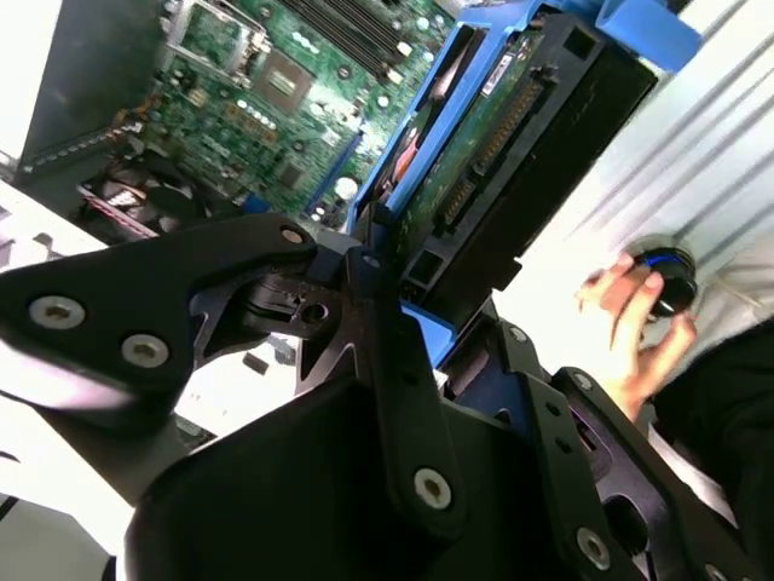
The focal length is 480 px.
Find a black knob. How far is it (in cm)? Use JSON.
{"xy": [675, 265], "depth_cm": 41.9}
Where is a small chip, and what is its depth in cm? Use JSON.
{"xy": [292, 174], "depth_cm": 43.6}
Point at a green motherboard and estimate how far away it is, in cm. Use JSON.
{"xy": [278, 105], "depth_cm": 40.6}
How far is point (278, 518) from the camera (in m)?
0.060
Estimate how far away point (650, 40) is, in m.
0.097
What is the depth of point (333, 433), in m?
0.075
